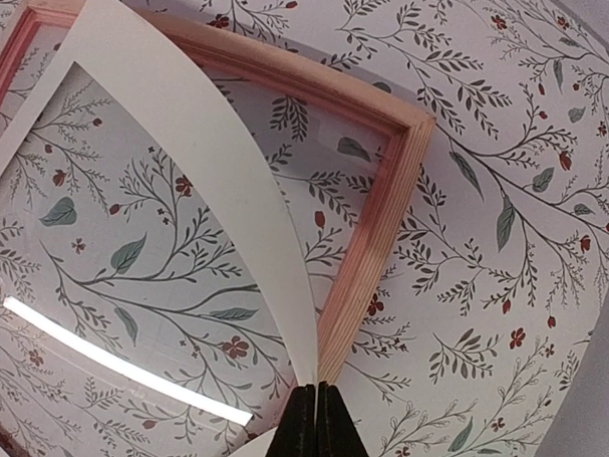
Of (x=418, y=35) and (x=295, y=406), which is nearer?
(x=295, y=406)

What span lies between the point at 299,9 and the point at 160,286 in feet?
0.676

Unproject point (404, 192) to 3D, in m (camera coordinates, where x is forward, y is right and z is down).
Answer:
(0.190, 0.058, -0.021)

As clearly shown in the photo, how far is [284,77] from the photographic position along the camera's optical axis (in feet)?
0.628

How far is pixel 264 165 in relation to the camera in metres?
0.204

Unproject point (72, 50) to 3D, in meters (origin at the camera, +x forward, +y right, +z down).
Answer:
(0.188, -0.171, -0.129)

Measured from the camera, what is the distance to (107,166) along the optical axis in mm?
195

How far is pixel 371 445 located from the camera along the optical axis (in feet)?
0.700

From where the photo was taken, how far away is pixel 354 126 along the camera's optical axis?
0.207 m

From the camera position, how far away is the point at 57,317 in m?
0.194

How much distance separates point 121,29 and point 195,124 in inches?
3.65

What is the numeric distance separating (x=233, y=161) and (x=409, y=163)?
4.15 inches

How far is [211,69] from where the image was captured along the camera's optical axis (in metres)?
0.198

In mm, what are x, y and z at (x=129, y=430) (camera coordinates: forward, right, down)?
(199, -129, 148)

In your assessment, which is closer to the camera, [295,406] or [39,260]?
[295,406]

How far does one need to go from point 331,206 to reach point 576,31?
311 mm

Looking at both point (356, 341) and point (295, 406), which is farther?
point (356, 341)

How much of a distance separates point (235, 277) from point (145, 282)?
2.30 inches

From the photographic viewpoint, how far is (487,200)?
216mm

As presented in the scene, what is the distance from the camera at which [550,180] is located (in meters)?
0.221

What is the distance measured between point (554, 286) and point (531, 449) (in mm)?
164
